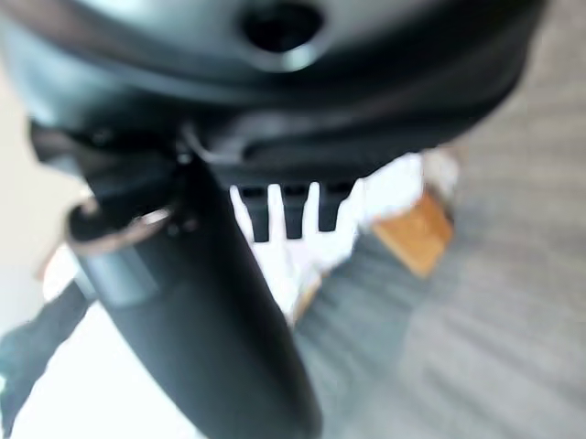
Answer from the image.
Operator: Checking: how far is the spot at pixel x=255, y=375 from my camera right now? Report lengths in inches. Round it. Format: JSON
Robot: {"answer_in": 3}
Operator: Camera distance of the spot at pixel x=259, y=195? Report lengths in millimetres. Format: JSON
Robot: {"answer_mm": 126}
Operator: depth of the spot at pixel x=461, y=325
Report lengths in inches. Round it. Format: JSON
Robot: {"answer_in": 32}
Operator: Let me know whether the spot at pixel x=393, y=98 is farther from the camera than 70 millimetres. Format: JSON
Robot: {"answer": false}
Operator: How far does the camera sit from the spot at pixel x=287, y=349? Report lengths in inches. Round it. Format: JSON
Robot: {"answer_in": 3}
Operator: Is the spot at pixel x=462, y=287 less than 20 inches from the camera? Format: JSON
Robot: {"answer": false}
